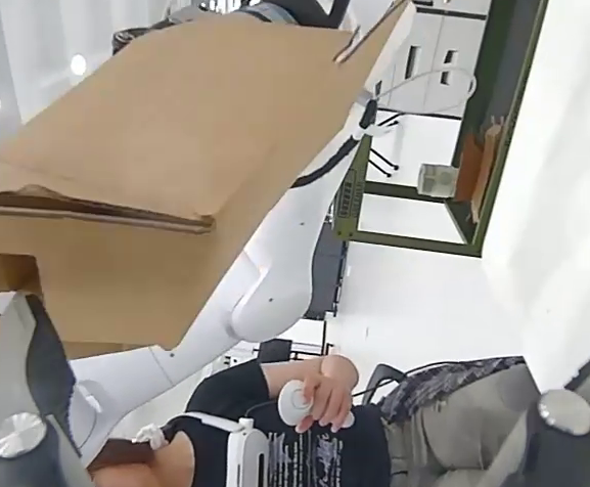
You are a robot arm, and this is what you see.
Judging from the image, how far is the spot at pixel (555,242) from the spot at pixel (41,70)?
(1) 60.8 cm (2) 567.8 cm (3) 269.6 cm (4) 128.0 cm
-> 2
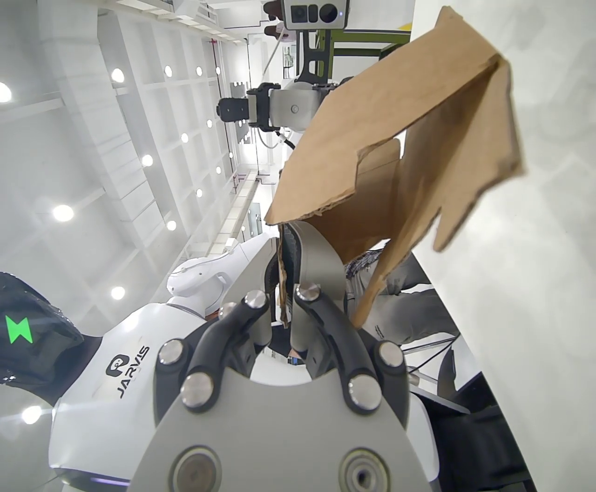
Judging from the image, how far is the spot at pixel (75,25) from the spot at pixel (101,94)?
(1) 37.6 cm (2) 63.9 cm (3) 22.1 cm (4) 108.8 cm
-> 4
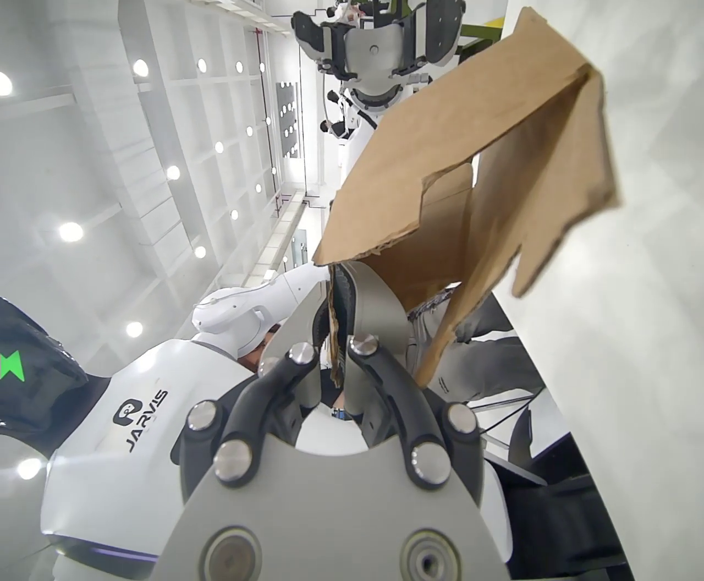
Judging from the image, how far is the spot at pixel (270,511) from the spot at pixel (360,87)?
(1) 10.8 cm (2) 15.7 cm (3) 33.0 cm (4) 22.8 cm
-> 3
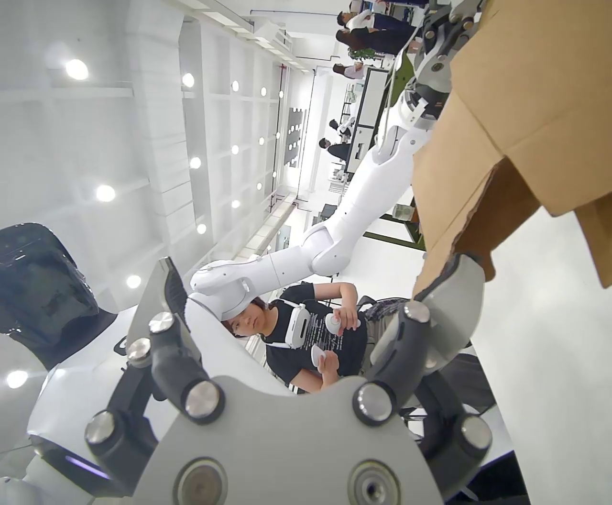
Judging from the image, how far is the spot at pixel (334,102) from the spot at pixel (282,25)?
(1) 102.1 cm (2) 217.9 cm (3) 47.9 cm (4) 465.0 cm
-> 2
